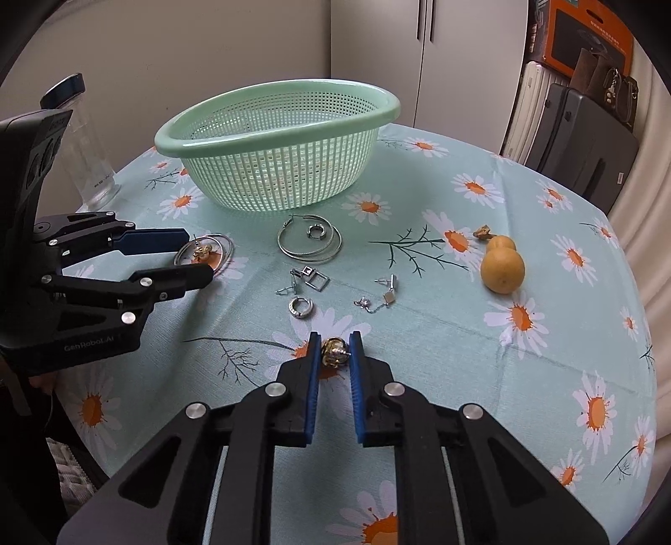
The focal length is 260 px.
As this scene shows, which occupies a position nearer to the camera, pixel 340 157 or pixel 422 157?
pixel 340 157

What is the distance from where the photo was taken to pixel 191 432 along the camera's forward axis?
5.5 centimetres

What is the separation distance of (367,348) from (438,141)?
12.40 inches

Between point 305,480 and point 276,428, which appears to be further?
point 305,480

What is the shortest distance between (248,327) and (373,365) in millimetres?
76

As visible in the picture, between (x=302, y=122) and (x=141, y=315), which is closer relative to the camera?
(x=141, y=315)

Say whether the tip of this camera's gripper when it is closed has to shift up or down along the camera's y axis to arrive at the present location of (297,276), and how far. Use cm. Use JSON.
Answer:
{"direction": "up", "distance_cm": 3.8}

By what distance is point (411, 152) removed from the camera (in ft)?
0.892

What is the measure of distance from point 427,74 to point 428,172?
1203 millimetres

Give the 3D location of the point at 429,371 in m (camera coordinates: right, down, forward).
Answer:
(0.050, 0.048, 0.121)

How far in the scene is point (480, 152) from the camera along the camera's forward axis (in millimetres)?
290

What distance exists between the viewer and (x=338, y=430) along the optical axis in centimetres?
10.5

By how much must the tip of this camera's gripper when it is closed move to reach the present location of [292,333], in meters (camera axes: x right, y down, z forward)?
(-0.023, -0.007, 0.007)

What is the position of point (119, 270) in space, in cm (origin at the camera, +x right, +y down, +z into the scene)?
(-18.3, -0.8, 16.6)

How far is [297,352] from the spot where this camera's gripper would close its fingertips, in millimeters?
20

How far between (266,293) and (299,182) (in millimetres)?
78

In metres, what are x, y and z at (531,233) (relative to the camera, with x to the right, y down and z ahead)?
(0.189, -0.043, 0.188)

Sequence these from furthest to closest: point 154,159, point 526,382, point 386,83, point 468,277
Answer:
point 386,83
point 154,159
point 468,277
point 526,382

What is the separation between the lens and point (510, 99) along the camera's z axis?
0.805 metres

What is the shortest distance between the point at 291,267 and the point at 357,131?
9.4 cm

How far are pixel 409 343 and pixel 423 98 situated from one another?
4.596 feet

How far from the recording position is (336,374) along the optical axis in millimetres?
122

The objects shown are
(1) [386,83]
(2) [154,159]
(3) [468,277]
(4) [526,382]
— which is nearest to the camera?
(4) [526,382]

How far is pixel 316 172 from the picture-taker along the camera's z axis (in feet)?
0.536

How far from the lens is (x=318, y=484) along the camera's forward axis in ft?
0.289

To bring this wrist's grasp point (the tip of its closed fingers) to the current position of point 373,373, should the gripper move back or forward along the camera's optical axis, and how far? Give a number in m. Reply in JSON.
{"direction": "back", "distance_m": 0.038}

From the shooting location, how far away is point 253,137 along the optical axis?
115mm
